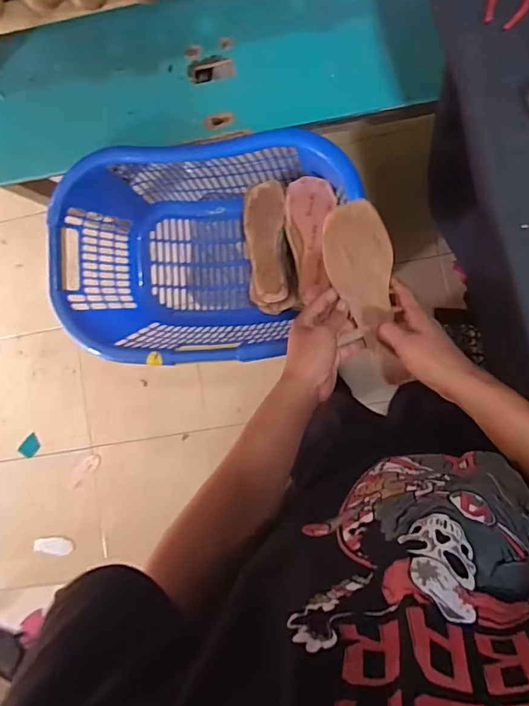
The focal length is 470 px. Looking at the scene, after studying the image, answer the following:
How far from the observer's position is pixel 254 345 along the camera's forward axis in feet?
2.911

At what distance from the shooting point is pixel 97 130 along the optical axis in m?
0.996

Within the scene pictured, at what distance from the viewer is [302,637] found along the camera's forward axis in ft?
0.845

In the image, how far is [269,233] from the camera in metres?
0.936

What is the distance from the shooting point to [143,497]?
5.539ft

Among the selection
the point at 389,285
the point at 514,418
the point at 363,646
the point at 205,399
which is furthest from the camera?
the point at 205,399

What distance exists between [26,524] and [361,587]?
1.763 metres

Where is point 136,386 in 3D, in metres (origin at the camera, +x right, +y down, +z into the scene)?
(-0.408, 0.089, 1.646)

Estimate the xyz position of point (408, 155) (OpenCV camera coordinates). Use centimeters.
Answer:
(42.5, -58.6, 128.2)

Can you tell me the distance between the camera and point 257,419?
506 mm

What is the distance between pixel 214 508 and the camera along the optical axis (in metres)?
0.476

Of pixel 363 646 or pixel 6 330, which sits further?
pixel 6 330

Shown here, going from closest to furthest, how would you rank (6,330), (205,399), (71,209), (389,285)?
(389,285) → (71,209) → (205,399) → (6,330)

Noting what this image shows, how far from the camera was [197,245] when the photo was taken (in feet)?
3.653

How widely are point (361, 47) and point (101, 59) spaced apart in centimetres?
52.0

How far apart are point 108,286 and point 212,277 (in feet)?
0.730

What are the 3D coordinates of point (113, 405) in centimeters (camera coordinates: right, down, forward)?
(-48.3, 15.2, 168.0)

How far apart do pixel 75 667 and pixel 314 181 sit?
0.798 meters

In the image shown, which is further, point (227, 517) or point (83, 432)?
point (83, 432)

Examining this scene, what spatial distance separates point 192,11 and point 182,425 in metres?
1.193

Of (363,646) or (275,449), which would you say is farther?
(275,449)

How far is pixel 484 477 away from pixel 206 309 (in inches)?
33.07

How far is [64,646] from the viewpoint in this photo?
12.24 inches
